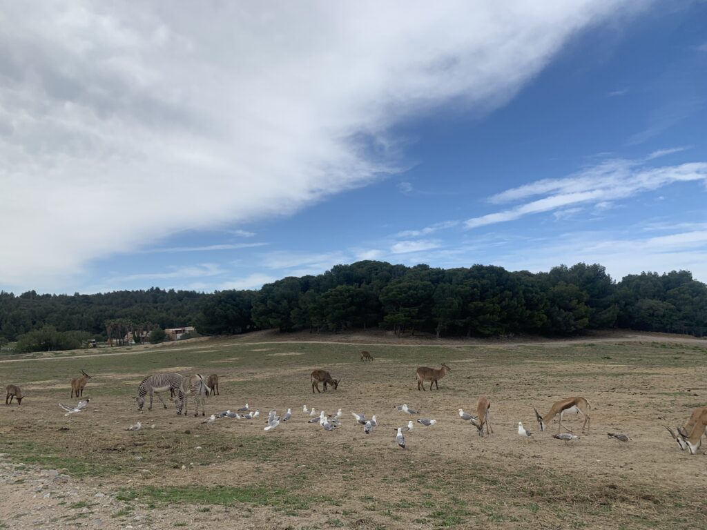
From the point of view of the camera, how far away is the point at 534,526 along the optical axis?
6.47 meters

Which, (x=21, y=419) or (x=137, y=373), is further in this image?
(x=137, y=373)

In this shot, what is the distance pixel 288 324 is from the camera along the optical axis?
7469 cm

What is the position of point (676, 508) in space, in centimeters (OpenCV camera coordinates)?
(515, 389, 707)

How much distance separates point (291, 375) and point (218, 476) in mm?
21210

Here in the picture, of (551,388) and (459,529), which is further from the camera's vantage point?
(551,388)

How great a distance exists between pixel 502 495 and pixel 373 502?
225 centimetres

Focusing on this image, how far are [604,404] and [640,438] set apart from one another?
16.0 ft

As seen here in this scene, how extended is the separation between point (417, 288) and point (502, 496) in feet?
193

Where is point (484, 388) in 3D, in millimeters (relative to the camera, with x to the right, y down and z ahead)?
(6252, 5889, 21188)

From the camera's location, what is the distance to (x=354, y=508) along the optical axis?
23.5ft

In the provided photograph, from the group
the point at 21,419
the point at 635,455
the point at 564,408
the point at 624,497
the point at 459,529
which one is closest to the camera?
the point at 459,529

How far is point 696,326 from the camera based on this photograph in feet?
247

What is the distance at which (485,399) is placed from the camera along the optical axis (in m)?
12.3

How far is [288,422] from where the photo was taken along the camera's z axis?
14484mm

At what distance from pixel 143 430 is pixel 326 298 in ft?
185

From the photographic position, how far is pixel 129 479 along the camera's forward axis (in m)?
8.66

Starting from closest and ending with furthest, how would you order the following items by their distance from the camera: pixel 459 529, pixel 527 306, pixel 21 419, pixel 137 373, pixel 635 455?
pixel 459 529
pixel 635 455
pixel 21 419
pixel 137 373
pixel 527 306

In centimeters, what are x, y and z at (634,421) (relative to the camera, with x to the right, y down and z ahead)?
(826, 459, 1302)

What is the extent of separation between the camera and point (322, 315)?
6981cm

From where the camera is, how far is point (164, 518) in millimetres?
6539

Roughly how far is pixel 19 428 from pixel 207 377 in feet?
46.0

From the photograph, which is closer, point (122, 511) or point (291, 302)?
point (122, 511)
